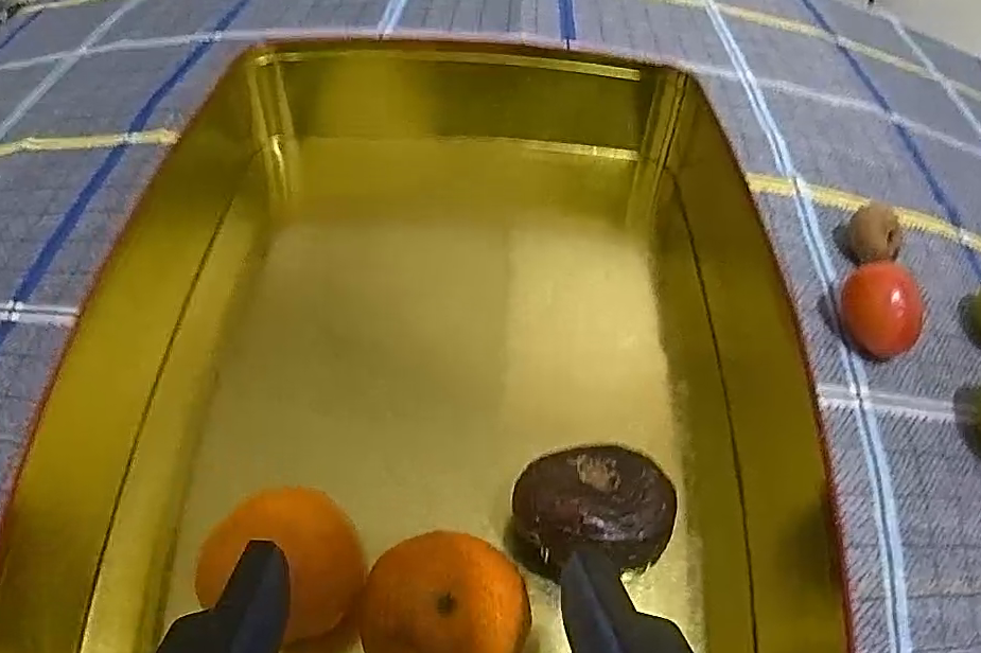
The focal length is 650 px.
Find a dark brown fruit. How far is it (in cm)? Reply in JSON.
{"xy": [595, 508], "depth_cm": 13.8}
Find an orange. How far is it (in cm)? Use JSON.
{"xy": [447, 616], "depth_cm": 12.6}
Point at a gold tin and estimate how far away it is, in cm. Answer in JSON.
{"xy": [770, 306], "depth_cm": 15.4}
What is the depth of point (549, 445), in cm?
18.1
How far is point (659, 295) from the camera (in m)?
0.211
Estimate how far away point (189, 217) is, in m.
0.201
